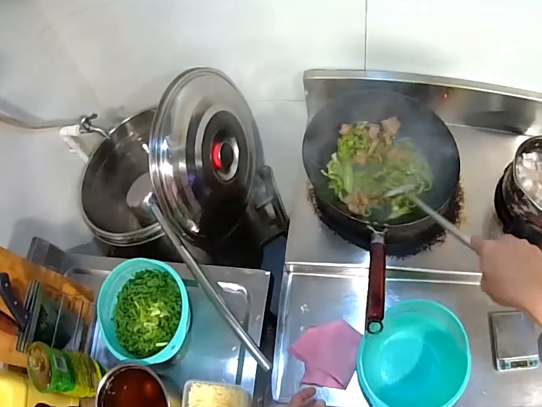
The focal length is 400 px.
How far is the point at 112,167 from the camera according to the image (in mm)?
1052

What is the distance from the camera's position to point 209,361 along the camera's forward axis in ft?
2.564

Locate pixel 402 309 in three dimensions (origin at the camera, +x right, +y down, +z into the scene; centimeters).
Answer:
(26.9, 21.6, 76.1)

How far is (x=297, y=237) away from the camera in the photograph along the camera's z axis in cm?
91.0

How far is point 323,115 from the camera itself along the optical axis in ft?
2.770

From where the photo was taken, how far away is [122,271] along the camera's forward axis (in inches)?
32.25

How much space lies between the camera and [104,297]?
794 mm

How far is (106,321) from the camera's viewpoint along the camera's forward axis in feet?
2.526

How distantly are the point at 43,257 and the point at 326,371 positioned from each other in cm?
80.1

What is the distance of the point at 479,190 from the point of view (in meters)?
0.838

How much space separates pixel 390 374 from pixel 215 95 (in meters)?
0.732

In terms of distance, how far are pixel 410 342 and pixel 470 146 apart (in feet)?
1.685

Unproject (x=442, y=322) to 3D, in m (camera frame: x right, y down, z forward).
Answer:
(0.336, 0.232, 0.704)

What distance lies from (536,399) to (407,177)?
0.581m

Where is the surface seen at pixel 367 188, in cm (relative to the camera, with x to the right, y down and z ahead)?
(20.6, -3.4, 84.0)

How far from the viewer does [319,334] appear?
783 millimetres
